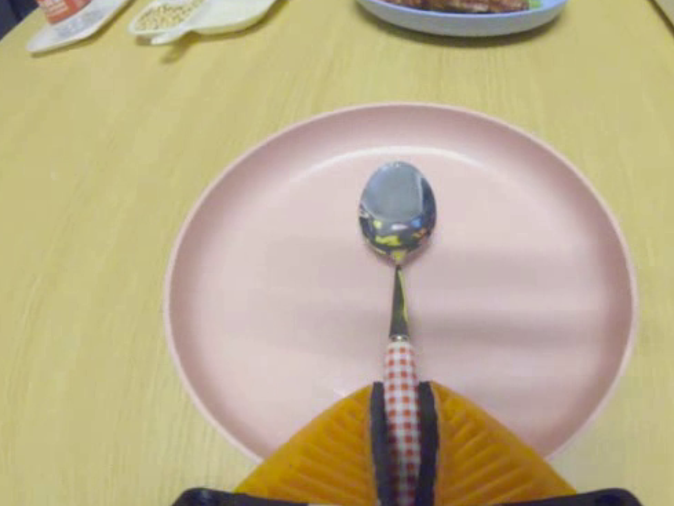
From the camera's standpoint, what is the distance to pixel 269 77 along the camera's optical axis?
0.29 metres

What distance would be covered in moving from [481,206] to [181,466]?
0.677ft

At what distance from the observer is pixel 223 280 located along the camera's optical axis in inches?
7.92

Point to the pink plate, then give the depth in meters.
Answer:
[262,272], 0.206 meters

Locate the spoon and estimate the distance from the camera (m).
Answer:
(397, 217), 0.190 m

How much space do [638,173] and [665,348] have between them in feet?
0.40

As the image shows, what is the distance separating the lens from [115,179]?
0.26m

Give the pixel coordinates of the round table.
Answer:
(28, 244)

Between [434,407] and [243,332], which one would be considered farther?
[243,332]

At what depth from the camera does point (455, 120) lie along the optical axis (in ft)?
0.71

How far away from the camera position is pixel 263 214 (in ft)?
0.72

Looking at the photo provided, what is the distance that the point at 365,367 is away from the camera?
0.590 ft

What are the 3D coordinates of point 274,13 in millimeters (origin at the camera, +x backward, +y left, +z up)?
(-346, 66, 244)

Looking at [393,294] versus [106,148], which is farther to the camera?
[106,148]

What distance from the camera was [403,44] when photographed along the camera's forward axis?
0.30 meters

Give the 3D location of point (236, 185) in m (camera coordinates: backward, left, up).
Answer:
(-0.210, 0.050, 0.036)

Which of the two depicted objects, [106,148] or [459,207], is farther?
[106,148]

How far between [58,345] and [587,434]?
0.27 metres

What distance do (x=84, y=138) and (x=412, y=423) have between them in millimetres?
314

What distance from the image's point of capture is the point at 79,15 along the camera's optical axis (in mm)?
362
